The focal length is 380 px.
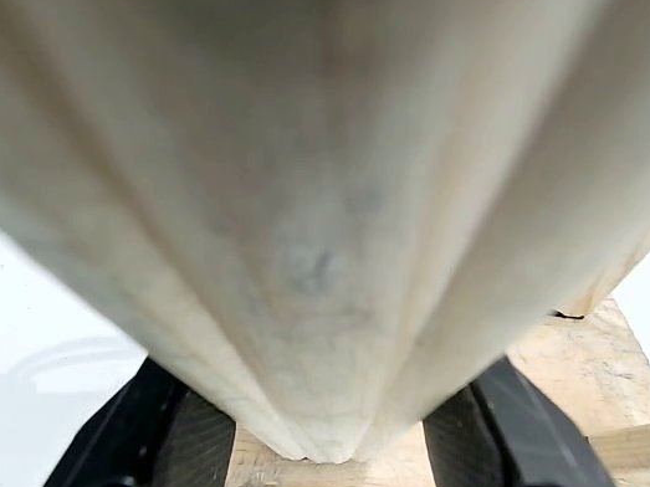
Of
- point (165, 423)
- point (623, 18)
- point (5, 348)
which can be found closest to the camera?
point (623, 18)

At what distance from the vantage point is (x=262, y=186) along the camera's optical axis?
3.8 cm

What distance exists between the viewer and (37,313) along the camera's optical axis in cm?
19.2

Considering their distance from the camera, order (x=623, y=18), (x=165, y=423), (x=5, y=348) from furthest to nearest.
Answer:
(x=5, y=348)
(x=165, y=423)
(x=623, y=18)

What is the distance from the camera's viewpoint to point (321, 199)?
38mm

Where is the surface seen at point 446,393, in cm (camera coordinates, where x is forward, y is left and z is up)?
(6.6, -2.2, -2.7)

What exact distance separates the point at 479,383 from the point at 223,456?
0.052 metres

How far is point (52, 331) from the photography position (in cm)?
18.6

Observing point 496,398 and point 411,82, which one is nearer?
point 411,82

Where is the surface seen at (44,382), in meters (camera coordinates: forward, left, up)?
(0.168, 0.128, -0.063)

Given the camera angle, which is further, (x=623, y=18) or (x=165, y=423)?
(x=165, y=423)

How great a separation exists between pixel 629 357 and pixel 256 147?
21.5 centimetres

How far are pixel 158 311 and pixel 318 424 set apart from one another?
3.8 centimetres

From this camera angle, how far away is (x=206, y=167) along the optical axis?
3.7 centimetres

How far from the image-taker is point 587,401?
0.150 m

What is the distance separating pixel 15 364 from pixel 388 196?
211 mm

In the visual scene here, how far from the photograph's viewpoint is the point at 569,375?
158mm

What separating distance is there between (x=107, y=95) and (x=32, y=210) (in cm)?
1.6

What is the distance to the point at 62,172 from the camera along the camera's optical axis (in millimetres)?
38

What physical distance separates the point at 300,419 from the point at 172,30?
0.062 m

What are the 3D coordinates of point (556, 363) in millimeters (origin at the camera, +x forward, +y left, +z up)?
(162, -103, -53)

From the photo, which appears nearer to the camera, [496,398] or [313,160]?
[313,160]

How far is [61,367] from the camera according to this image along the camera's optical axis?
17.4 cm
